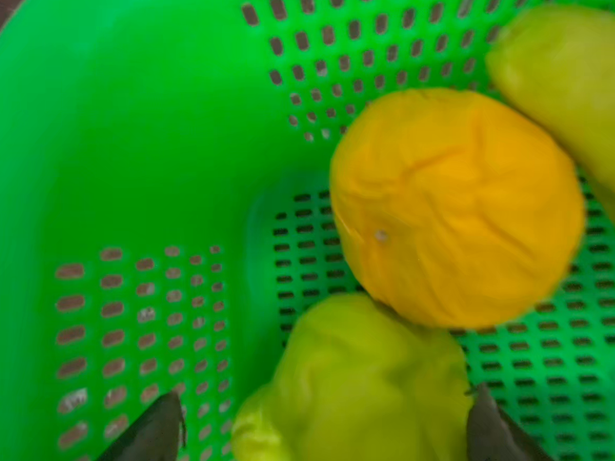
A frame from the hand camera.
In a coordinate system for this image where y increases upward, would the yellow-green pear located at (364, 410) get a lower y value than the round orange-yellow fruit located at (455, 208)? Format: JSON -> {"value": "yes"}
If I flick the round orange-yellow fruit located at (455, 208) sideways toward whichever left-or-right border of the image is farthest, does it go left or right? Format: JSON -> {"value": "left"}
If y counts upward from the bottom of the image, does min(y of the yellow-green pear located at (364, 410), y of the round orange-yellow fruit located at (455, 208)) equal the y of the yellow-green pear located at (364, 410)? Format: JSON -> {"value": "yes"}
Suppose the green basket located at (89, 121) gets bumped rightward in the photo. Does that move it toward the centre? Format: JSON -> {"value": "yes"}
